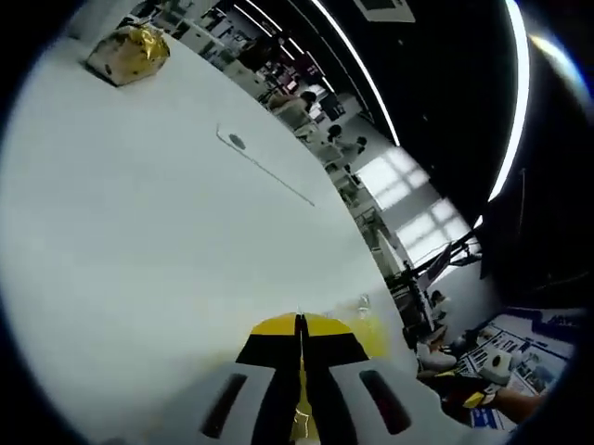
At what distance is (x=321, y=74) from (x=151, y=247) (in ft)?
12.253

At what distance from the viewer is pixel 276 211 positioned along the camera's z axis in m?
0.309

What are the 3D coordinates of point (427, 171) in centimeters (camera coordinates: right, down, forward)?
(347.4, -142.1, 445.3)

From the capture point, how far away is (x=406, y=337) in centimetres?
52.4

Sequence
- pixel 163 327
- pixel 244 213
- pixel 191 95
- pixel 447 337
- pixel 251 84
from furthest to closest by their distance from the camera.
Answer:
1. pixel 447 337
2. pixel 251 84
3. pixel 191 95
4. pixel 244 213
5. pixel 163 327

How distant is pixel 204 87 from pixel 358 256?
65.4cm

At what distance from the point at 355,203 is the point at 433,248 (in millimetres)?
2307

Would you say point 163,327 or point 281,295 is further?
point 281,295

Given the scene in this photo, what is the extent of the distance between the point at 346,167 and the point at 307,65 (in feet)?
8.935

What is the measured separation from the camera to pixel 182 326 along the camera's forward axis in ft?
0.323

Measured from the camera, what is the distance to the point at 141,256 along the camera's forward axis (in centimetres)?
10.0

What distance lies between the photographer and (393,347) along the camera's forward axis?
0.391m

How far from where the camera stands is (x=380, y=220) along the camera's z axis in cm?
466.8

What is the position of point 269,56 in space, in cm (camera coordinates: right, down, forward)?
(-39.8, -213.3, 181.6)

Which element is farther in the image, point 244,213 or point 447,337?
point 447,337

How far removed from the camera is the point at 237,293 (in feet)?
0.514

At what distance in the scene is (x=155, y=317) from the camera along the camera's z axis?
86mm

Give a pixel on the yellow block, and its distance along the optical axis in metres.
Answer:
(374, 339), 0.231 metres

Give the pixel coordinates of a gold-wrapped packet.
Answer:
(131, 54)

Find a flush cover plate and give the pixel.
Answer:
(237,141)
